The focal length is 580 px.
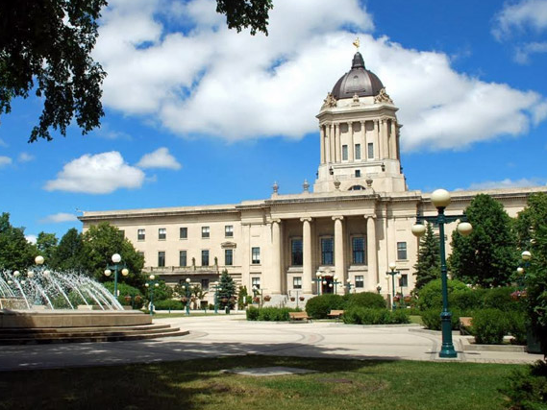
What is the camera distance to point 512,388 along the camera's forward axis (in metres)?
8.03

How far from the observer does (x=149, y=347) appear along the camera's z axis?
16985 mm

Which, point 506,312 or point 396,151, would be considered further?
point 396,151

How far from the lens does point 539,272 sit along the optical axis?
797 centimetres

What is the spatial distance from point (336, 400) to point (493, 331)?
31.8 ft

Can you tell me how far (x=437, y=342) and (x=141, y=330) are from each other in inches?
404

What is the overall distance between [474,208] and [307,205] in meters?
20.5

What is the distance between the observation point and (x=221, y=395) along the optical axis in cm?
881

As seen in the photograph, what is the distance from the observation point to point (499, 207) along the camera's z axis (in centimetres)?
5563

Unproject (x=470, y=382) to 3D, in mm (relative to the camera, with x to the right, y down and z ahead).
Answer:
(3407, 3077, 10100)

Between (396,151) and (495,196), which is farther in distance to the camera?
(396,151)

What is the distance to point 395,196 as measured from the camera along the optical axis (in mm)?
68792

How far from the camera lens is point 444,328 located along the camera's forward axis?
1467 cm

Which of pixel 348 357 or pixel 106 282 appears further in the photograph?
pixel 106 282

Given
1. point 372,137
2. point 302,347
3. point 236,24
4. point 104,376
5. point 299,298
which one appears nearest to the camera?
point 104,376

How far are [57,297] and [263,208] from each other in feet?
121

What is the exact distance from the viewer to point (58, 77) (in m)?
13.8

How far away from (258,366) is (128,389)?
392 cm

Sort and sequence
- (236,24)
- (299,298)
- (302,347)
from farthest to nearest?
(299,298)
(302,347)
(236,24)

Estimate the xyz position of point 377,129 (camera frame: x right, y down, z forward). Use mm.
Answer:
(13862, -10148, 77661)

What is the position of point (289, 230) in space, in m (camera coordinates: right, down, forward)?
(2.06, 3.28, 73.03)

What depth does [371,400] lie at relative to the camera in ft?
27.8

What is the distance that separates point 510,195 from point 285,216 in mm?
26071
